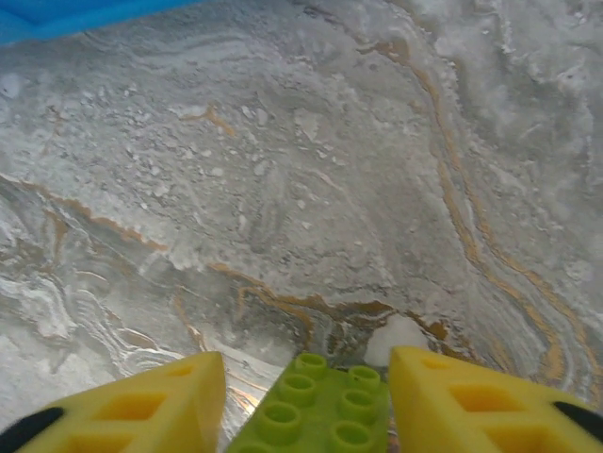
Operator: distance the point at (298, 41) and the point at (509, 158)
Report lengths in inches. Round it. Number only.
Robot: 3
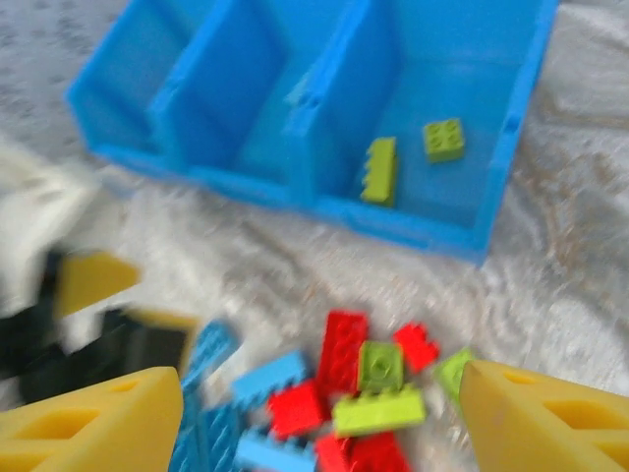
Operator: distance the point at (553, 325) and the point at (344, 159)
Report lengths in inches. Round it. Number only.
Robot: 9
